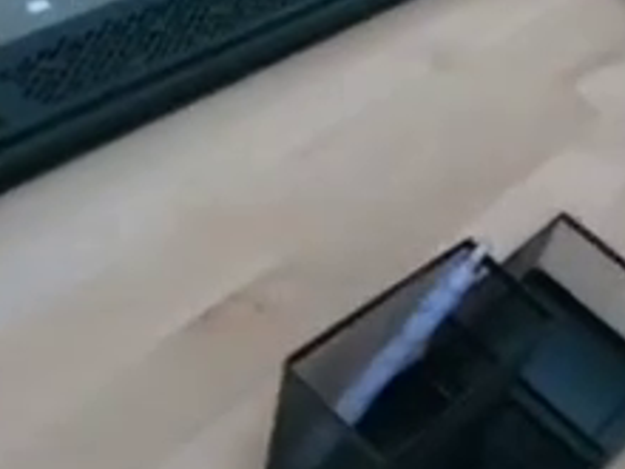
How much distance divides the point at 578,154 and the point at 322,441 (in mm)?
323

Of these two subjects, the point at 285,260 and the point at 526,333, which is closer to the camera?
the point at 526,333

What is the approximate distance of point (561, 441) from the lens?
405 millimetres

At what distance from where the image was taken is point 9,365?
16.84 inches

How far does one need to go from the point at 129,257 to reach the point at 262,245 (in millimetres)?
64

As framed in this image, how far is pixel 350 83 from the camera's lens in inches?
23.20

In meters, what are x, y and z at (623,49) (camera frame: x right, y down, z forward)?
(0.229, -0.139, 0.671)

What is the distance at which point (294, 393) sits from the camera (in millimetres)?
335

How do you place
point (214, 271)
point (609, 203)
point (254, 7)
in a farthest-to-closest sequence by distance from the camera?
point (254, 7)
point (609, 203)
point (214, 271)

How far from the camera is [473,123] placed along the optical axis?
0.585 m

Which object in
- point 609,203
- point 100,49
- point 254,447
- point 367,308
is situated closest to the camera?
point 367,308

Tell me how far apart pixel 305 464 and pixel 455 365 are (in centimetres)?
8.8

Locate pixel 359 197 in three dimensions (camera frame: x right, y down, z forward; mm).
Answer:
(28, -20, 527)

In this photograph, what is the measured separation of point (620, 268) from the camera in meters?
0.463

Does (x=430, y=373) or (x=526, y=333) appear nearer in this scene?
(x=526, y=333)

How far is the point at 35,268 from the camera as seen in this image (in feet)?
1.520

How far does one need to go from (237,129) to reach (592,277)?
0.215 meters

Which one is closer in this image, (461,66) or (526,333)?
(526,333)

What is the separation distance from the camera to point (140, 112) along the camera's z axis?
531 millimetres

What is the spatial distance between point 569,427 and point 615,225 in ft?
0.609

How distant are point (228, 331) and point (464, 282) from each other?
13.2 centimetres

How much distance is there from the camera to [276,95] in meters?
0.572

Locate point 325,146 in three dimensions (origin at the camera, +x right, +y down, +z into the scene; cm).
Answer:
(1.0, -4.9, 54.9)
